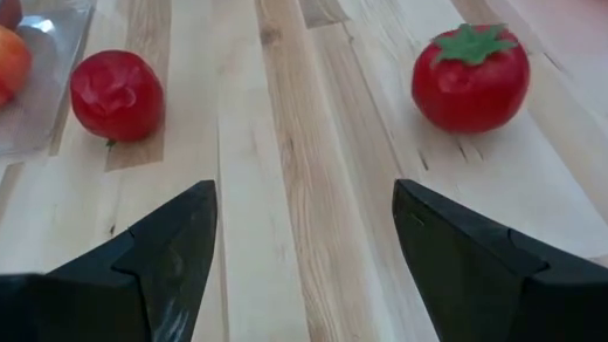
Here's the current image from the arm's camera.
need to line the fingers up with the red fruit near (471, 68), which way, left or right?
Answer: My answer: right.
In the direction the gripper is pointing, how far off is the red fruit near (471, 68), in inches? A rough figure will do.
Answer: Looks like 5 in.
